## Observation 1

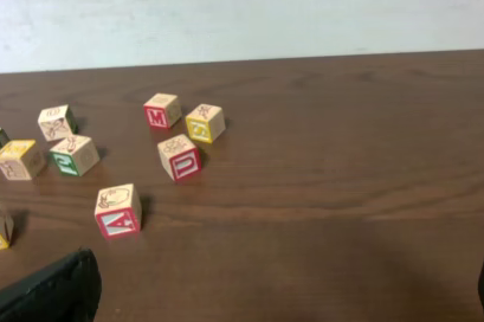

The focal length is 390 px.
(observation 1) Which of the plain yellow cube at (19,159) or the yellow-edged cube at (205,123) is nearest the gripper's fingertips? The yellow-edged cube
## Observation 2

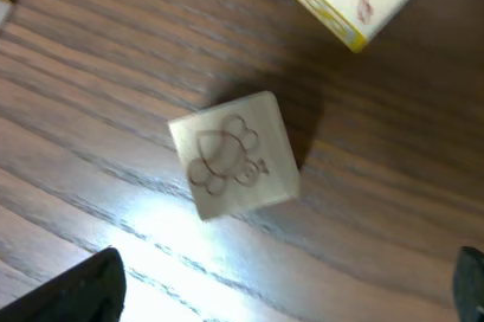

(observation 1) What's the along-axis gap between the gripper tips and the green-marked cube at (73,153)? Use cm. 26.7 cm
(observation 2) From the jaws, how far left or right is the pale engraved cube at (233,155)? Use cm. 1.4 cm left
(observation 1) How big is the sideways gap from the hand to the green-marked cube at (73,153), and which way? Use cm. 20.9 cm left
